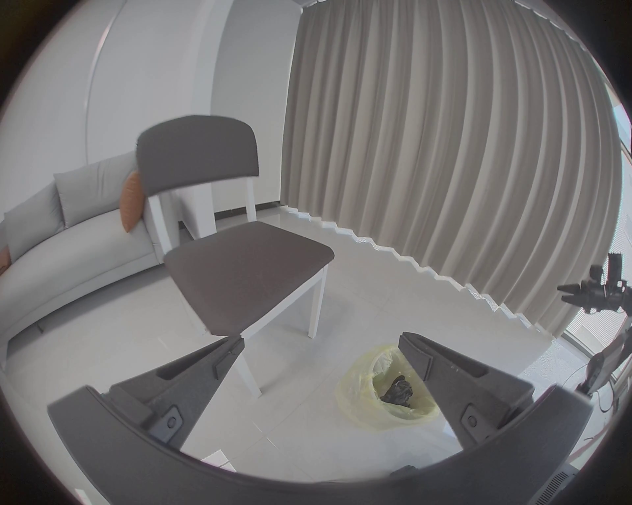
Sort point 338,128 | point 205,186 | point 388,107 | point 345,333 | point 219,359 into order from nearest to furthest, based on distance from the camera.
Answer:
point 219,359, point 345,333, point 205,186, point 388,107, point 338,128

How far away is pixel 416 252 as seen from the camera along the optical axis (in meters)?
1.38

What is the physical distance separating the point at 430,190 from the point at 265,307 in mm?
1430

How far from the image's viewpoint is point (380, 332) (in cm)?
79.8

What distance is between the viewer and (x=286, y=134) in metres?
1.89

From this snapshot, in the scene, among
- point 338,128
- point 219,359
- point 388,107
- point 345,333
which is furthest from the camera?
point 338,128

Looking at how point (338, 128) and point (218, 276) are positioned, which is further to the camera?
point (338, 128)

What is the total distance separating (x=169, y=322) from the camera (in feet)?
2.13

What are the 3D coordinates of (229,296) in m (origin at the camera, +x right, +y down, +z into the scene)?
(-0.182, 0.089, 0.324)

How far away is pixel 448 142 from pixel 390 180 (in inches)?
22.25

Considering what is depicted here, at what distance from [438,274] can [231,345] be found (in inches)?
61.94

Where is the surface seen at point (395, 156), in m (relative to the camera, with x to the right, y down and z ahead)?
(0.646, -0.808, 1.220)

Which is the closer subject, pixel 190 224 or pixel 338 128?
pixel 190 224

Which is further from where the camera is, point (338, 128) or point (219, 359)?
point (338, 128)

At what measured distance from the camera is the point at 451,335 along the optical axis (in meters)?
0.78

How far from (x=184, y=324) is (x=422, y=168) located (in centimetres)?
185.8

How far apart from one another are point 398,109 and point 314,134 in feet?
3.05

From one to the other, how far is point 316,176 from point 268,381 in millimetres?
1842

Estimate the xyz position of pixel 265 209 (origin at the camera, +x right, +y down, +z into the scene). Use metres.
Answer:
(-0.735, -0.629, 2.313)

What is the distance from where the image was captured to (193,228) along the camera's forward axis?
1103mm

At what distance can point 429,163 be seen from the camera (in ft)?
3.46

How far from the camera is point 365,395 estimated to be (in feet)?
1.13

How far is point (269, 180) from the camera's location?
203.0cm
